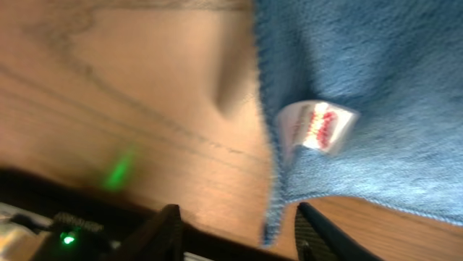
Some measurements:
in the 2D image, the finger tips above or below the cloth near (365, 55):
below
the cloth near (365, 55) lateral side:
right
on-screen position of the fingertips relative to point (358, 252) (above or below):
above
